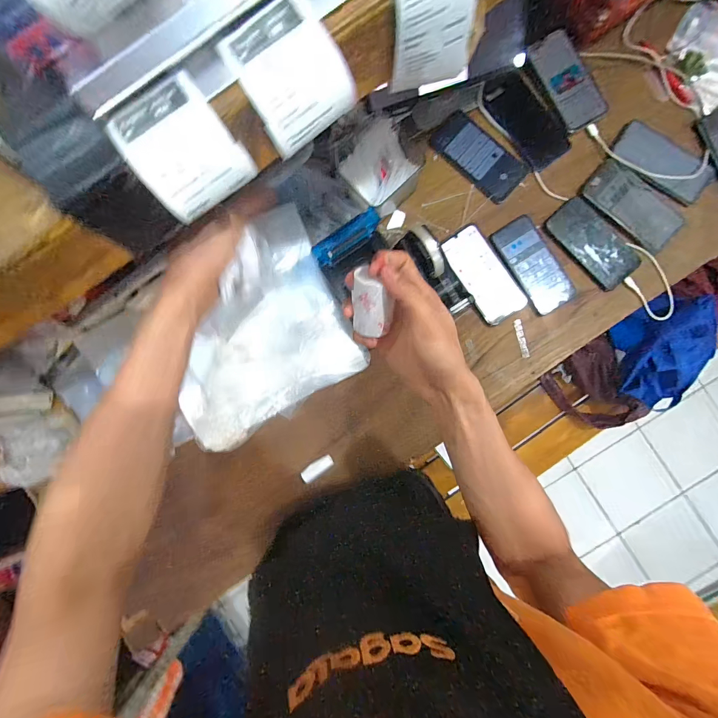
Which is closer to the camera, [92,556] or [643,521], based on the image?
[92,556]

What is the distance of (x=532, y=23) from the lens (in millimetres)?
542

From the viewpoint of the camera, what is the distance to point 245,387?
549mm

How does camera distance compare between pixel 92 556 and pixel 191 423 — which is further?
pixel 191 423

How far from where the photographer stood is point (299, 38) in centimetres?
19.4

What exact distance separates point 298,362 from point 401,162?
0.362 m

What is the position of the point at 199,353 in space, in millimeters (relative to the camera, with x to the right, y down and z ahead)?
(-247, -8, 525)

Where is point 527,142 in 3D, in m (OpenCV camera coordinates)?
(0.284, -0.365, 0.572)

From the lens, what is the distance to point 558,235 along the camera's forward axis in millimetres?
577

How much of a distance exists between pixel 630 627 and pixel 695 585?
1.700 meters

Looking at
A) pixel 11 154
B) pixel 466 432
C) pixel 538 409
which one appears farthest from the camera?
pixel 538 409

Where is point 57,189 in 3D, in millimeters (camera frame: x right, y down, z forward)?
(-164, -92, 184)

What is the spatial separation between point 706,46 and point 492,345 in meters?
0.604

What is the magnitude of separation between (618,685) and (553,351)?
0.479m

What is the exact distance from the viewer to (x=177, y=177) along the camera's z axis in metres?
0.205

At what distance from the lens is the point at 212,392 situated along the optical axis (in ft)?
1.790

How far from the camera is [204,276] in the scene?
301 mm

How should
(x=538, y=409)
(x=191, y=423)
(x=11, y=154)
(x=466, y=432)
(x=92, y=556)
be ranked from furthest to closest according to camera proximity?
(x=538, y=409) → (x=191, y=423) → (x=466, y=432) → (x=92, y=556) → (x=11, y=154)

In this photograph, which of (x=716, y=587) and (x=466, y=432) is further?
(x=716, y=587)

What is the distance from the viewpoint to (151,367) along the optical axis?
0.901 feet

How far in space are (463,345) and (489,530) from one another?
309mm

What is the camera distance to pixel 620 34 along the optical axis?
569mm

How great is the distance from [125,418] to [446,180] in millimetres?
577
